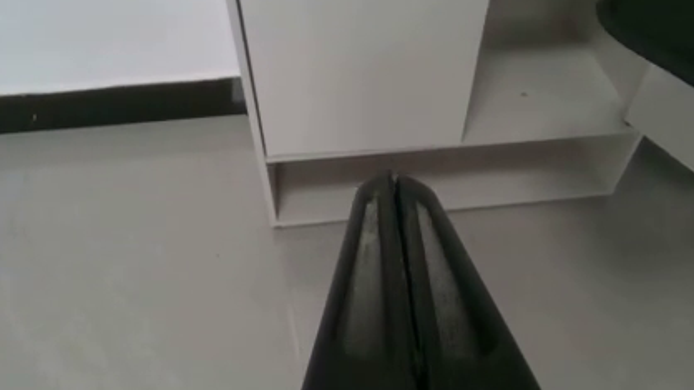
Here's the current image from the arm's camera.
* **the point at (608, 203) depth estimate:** 0.858 metres
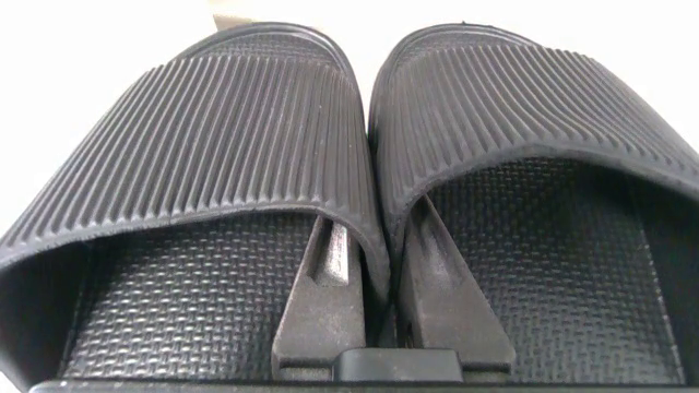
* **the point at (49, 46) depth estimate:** 0.319 metres
